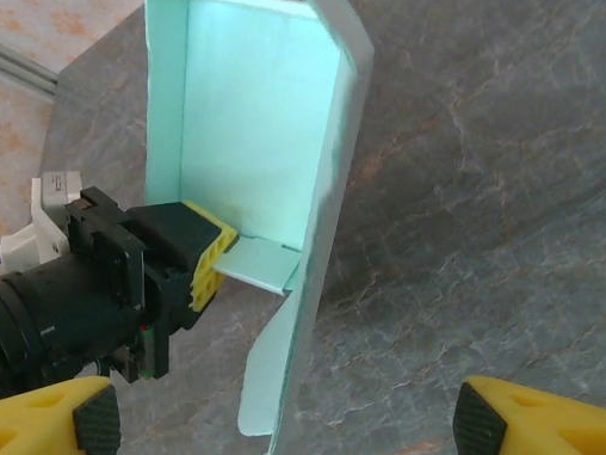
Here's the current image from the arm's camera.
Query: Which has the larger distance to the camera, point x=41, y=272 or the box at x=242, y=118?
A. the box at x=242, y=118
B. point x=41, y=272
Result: A
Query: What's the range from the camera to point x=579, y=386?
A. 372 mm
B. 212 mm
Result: B
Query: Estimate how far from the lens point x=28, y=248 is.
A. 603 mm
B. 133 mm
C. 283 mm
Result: C
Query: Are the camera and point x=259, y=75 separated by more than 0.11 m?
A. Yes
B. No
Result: A
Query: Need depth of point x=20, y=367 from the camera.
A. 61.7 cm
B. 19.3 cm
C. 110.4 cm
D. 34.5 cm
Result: B
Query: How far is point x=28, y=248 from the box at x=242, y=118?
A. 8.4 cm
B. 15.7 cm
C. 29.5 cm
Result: B
